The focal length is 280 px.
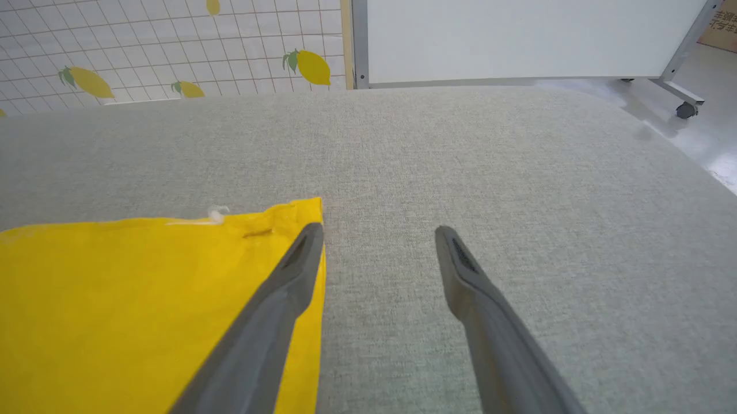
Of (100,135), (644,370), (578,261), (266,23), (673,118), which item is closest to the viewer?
(644,370)

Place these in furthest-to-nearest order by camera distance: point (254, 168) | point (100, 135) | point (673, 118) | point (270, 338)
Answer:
point (673, 118), point (100, 135), point (254, 168), point (270, 338)

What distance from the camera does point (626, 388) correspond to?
0.358 feet

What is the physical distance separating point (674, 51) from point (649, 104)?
0.188 meters

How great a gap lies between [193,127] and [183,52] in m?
0.625

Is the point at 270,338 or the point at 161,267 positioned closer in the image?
the point at 270,338

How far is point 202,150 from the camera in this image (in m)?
0.213

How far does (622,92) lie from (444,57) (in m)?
0.790

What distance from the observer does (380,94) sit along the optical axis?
301 mm

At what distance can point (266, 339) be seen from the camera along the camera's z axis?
63 mm

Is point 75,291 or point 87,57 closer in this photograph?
point 75,291

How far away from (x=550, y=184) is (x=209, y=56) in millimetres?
812

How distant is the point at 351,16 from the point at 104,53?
0.618 meters

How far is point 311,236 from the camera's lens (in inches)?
3.82

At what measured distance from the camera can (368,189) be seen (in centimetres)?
18.2

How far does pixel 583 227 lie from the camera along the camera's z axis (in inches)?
6.54

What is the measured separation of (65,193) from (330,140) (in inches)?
7.21

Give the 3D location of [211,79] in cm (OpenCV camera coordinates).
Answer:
(-41.4, -33.9, 73.9)

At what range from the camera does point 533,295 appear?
0.135m

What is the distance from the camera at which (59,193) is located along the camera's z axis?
179 millimetres

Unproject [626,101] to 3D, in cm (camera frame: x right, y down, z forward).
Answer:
(97.6, -39.9, 103.0)

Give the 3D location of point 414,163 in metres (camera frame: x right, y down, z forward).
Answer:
(0.033, -0.031, 0.202)

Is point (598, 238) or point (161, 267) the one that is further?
point (598, 238)
